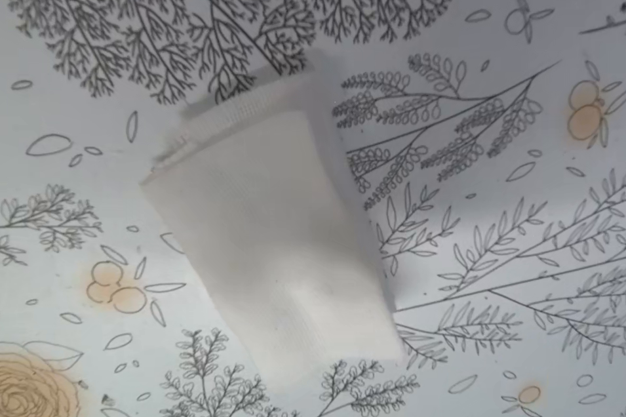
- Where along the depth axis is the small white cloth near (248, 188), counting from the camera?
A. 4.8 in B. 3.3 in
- A
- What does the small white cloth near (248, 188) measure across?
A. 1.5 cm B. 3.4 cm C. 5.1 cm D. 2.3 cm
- C
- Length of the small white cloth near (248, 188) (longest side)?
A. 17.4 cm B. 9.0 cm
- B
